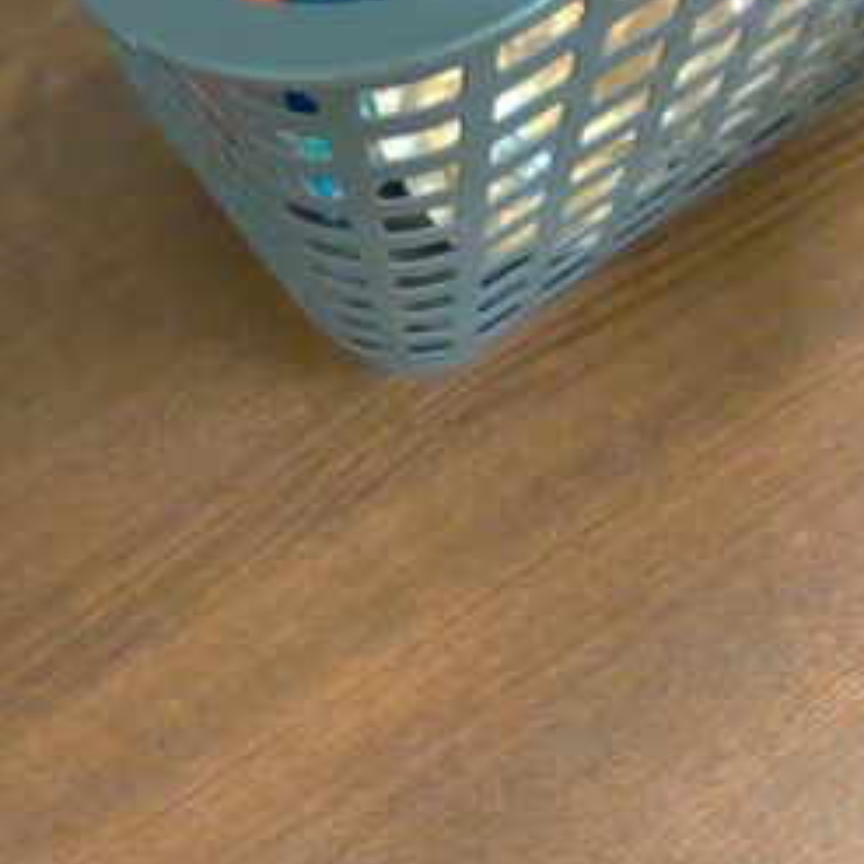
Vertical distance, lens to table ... 44.8 centimeters.
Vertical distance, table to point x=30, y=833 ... 0.0 centimeters.
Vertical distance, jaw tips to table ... 34.8 centimeters.
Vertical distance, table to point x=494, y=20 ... 27.2 centimeters.
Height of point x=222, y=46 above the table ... 27.5 centimeters.
